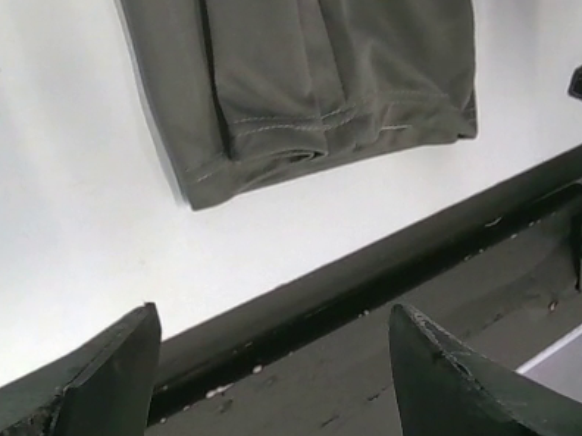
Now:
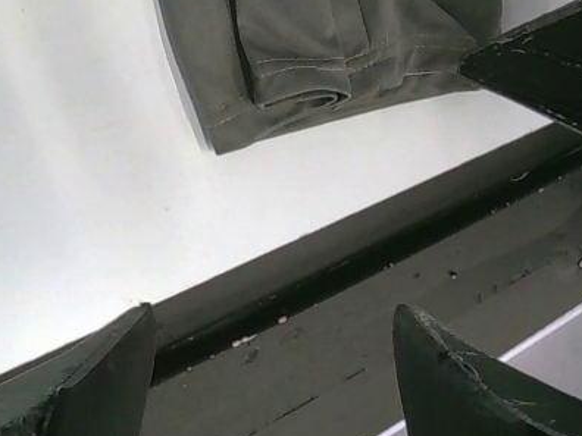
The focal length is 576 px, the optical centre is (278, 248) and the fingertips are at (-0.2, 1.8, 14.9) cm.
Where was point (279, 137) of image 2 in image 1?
[256, 191]
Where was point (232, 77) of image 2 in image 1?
[210, 135]
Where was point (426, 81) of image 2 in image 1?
[402, 135]
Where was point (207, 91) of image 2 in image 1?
[185, 149]
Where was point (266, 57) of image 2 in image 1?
[244, 117]
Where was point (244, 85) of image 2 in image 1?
[221, 143]
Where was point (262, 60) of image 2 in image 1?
[239, 120]
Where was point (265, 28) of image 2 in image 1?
[242, 88]
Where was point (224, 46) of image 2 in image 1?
[202, 105]
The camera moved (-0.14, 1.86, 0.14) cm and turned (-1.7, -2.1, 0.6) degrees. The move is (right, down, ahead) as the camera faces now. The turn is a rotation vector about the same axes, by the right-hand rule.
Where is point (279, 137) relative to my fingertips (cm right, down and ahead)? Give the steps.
Same point in image 1: (256, 191)
Lens distortion: small
Without the rotation = (256, 191) rotated by (1.7, 2.1, -0.6) degrees = (276, 174)
Shift in y = 174 - 137 = 37 px
Pixels from centre = 174 - 248 = -74 px
Depth = (focal length · move down - pixels from centre · move ahead) / shift = (576 · 1.86 - (-74) · 0.14) / 37 = (1071.36 - (-10.36)) / 37 = 1081.72 / 37 = 29.2 cm
Right of the camera = (x - centre x) · depth / focal length = (279 - 278) · 29.2 / 576 = 0.1 cm
Down from the camera = (y - centre y) · depth / focal length = (137 - 248) · 29.2 / 576 = -5.6 cm
From the fingertips = (right, down, depth) - fingertips = (0.1, -5.6, 29.2) - (-0.2, 1.8, 14.9) = (0.3, -7.4, 14.3) cm
Between the fingers? no
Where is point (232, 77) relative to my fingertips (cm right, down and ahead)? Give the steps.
Same point in image 1: (210, 135)
Lens distortion: small
Without the rotation = (210, 135) rotated by (1.7, 2.1, -0.6) degrees = (230, 118)
Shift in y = 118 - 77 = 41 px
Pixels from centre = 118 - 248 = -130 px
Depth = (focal length · move down - pixels from centre · move ahead) / shift = (576 · 1.86 - (-130) · 0.14) / 41 = (1071.36 - (-18.2)) / 41 = 1089.56 / 41 = 26.6 cm
Right of the camera = (x - centre x) · depth / focal length = (232 - 278) · 26.6 / 576 = -2.1 cm
Down from the camera = (y - centre y) · depth / focal length = (77 - 248) · 26.6 / 576 = -7.9 cm
From the fingertips = (right, down, depth) - fingertips = (-2.1, -7.9, 26.6) - (-0.2, 1.8, 14.9) = (-1.9, -9.7, 11.7) cm
Between the fingers? no
